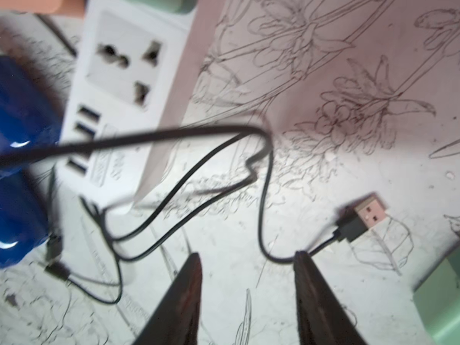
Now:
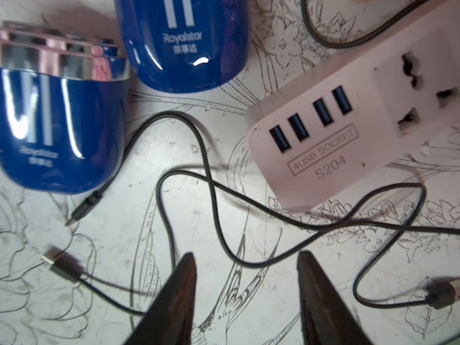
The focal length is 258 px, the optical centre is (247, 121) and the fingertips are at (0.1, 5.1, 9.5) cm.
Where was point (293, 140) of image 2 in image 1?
[85, 161]
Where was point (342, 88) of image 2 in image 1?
[83, 104]
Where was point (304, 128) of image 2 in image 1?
[85, 148]
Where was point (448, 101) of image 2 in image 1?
[158, 56]
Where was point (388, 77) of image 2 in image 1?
[101, 73]
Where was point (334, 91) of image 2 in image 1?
[82, 110]
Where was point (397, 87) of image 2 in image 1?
[113, 75]
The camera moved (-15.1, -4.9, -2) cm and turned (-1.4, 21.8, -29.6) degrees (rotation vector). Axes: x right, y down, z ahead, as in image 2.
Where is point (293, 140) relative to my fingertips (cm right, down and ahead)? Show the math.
Match in image 1: (85, 161)
Lens distortion: small
Corrected for the turn = (85, 161) rotated by (1.4, -21.8, 29.6) degrees = (-99, 16)
Shift in x = -99 - 293 = -392 px
Pixels from centre = -99 - 247 = -346 px
Depth = (focal length * move right - pixels from centre * move ahead) / shift = (258 * (-15.1) - (-346) * (-2)) / (-392) = (-3895.8 - 692) / (-392) = -4587.8 / (-392) = 11.7 cm
Right of the camera = (x - centre x) * depth / focal length = (293 - 247) * 11.7 / 258 = 2.1 cm
Down from the camera = (y - centre y) * depth / focal length = (140 - 121) * 11.7 / 258 = 0.9 cm
Offset = (right, down, depth) - fingertips = (2.1, 0.9, 11.7) - (0.1, 5.1, 9.5) = (2.0, -4.2, 2.2) cm
Between the fingers? no
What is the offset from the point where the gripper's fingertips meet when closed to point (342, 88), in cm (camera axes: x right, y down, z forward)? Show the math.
Match in image 1: (83, 104)
Lens distortion: small
Corrected for the turn = (83, 104) rotated by (1.4, -21.8, 29.6) degrees = (-55, -54)
Shift in x = -55 - 342 = -397 px
Pixels from centre = -55 - 247 = -302 px
Depth = (focal length * move right - pixels from centre * move ahead) / shift = (258 * (-15.1) - (-302) * (-2)) / (-397) = (-3895.8 - 604) / (-397) = -4499.8 / (-397) = 11.3 cm
Right of the camera = (x - centre x) * depth / focal length = (342 - 247) * 11.3 / 258 = 4.2 cm
Down from the camera = (y - centre y) * depth / focal length = (88 - 121) * 11.3 / 258 = -1.4 cm
Offset = (right, down, depth) - fingertips = (4.2, -1.4, 11.3) - (0.1, 5.1, 9.5) = (4.1, -6.5, 1.8) cm
Between the fingers? no
